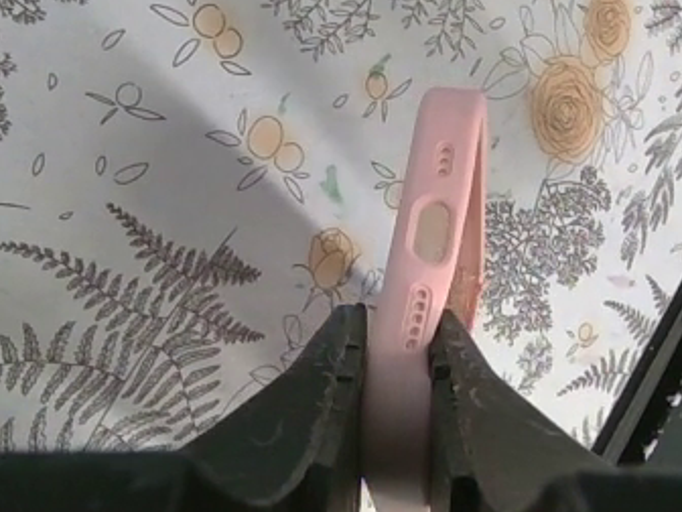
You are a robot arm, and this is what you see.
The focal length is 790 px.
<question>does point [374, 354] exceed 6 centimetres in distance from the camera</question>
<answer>yep</answer>
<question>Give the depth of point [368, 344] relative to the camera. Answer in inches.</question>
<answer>approx. 5.0 inches</answer>
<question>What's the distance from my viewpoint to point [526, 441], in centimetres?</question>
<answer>approx. 8.3 centimetres</answer>
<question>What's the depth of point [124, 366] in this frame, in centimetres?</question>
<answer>approx. 22.3 centimetres</answer>
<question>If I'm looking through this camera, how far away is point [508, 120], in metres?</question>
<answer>approx. 0.285 metres</answer>
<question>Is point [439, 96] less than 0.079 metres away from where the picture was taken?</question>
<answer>nope</answer>
